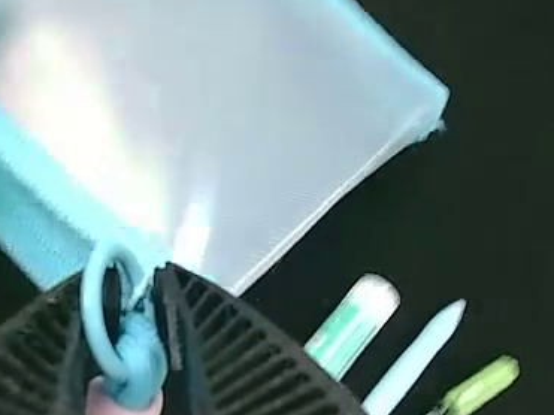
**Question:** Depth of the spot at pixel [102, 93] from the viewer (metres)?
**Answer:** 0.273 m

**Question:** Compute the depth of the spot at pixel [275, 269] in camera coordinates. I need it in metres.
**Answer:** 0.296 m

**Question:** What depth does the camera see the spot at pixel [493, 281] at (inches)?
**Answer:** 13.5 in

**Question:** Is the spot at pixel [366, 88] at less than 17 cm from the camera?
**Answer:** no

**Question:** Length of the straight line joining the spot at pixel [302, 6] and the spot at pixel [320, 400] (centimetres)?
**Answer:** 26.7 cm

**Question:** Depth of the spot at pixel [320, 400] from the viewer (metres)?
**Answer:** 0.096 m

